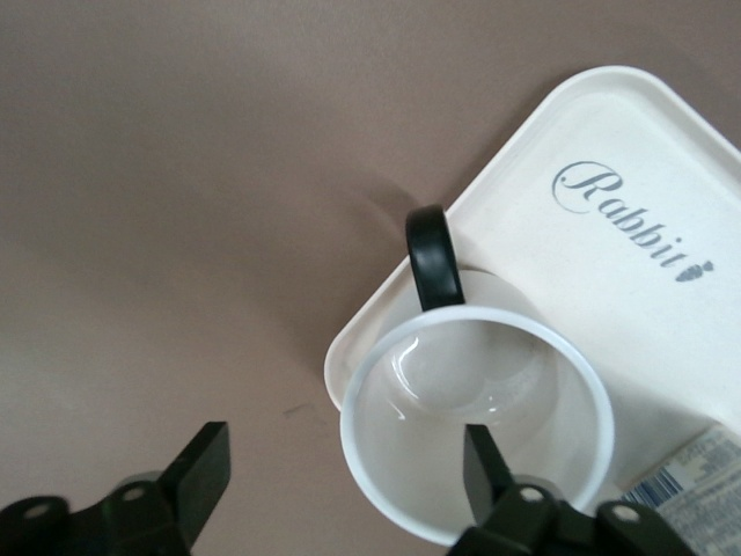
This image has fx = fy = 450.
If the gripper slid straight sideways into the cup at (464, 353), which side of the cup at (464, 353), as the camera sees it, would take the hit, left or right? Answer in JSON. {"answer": "left"}
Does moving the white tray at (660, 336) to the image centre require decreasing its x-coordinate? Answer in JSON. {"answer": "yes"}
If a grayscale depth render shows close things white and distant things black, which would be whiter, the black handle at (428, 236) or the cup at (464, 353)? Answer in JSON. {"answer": "the black handle"}
